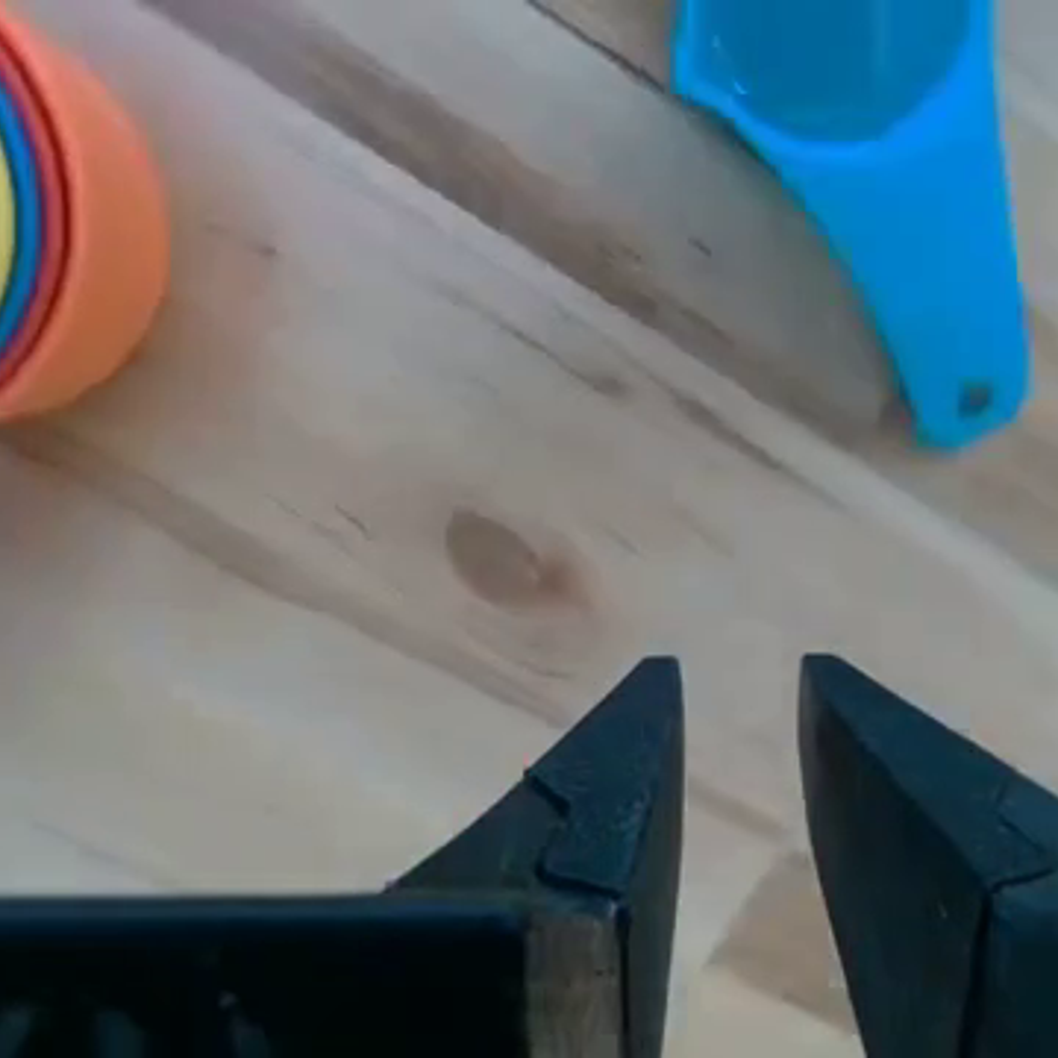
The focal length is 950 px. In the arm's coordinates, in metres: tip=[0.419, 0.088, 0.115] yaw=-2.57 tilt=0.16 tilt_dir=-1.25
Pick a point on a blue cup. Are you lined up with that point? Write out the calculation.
Blue cup: at (865, 148)
Spot straight below the gripper: (683, 510)
Gap right in the image: about 0.035 m
Gap up in the image: about 0.078 m
Image right, in the arm's axes = (cos(yaw), sin(yaw)) = (cos(-2.57), sin(-2.57)) = (-0.841, -0.541)
Image up, in the arm's axes = (-sin(yaw), cos(yaw)) = (0.541, -0.841)
Move = gap right * image right + gap up * image up = 0.035 * (-0.841, -0.541) + 0.078 * (0.541, -0.841) = (0.013, -0.085) m
Target = tip + move = (0.419, 0.088) + (0.013, -0.085) = (0.432, 0.003) m
Length of the move = sqrt(0.013^2 + (-0.085)^2) = 0.086 m
Lined up (within 0.02 m)? 0.086 >= 0.02, so no
